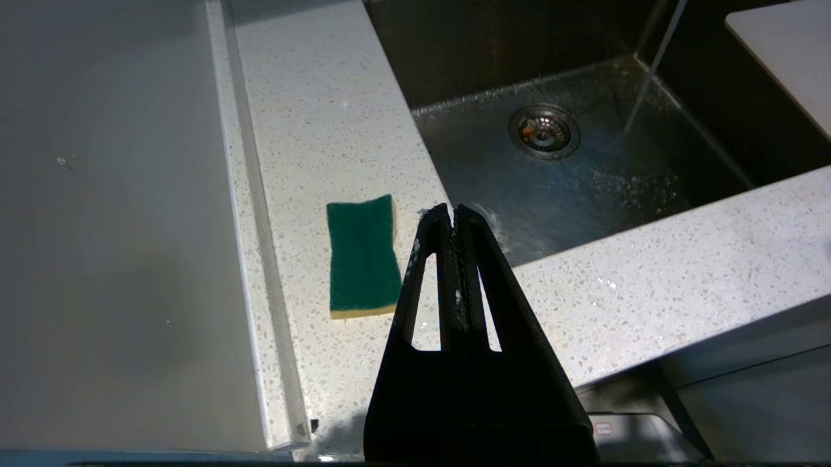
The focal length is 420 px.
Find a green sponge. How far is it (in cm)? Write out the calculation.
Position in the image: (365, 279)
Edges: (332, 259), (394, 253)
Span in pixels = √((394 - 332)² + (259 - 253)²) = 62 px
Physical span ≈ 5.1 cm
Depth = focal length · physical span / span in pixels = 420 · 5.1 / 62 = 34.5 cm
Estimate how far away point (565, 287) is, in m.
0.334
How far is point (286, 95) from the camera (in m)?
0.434
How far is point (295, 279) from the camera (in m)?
0.341
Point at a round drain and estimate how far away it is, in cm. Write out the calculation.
Position in the image: (543, 128)
Edges: (509, 131), (579, 131)
Span in pixels = 579 - 509 = 70 px
Physical span ≈ 11.9 cm
Depth = focal length · physical span / span in pixels = 420 · 11.9 / 70 = 71.4 cm
